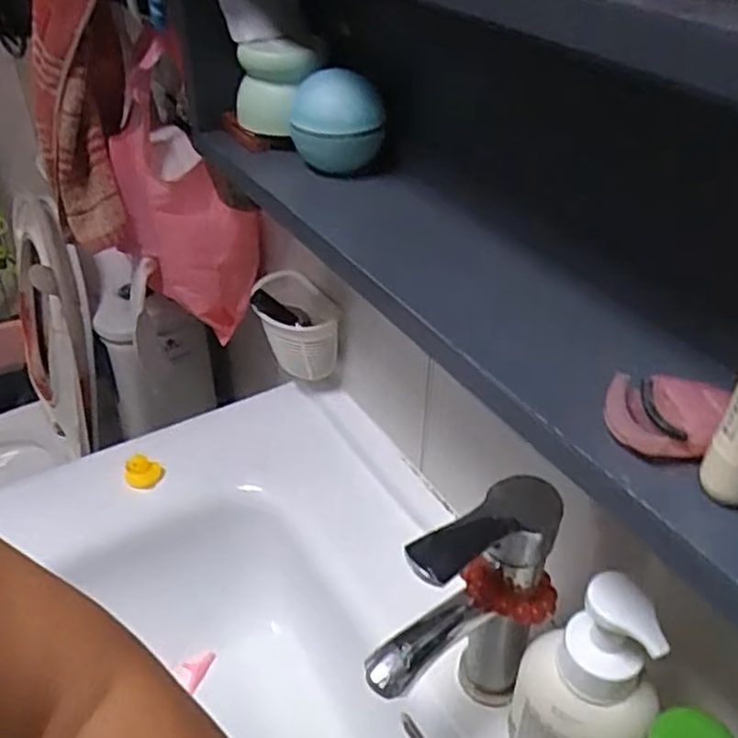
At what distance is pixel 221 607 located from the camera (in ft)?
2.45

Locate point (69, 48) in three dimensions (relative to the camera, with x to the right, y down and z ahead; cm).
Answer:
(-33.3, -35.6, 79.7)

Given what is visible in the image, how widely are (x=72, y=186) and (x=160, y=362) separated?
30.7cm

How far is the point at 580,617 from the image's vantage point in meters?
0.43

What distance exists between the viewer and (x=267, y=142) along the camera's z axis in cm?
55.8

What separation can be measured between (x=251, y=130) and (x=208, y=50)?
0.08 m

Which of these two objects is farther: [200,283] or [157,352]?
[157,352]

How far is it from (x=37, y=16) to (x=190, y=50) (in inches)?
13.56

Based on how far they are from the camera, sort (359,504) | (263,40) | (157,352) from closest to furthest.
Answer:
(263,40) → (359,504) → (157,352)

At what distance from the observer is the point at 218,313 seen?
892mm

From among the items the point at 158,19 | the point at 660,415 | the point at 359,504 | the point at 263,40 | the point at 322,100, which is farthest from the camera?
the point at 359,504

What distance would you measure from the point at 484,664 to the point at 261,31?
52.0cm

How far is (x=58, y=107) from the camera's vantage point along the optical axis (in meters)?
0.84

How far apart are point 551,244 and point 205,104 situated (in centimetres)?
32.7

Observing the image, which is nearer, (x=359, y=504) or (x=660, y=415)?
(x=660, y=415)

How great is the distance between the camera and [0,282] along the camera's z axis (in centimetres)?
250.6

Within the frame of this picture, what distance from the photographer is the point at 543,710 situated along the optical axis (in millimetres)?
439

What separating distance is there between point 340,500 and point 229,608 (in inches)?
6.48

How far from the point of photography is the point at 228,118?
1.925 feet

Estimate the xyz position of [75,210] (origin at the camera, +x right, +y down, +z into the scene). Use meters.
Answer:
(-0.362, -0.196, 0.887)

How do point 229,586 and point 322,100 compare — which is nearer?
point 322,100

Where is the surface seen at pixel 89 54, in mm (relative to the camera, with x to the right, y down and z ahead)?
(-345, -388, 886)

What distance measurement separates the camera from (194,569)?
76.8 cm
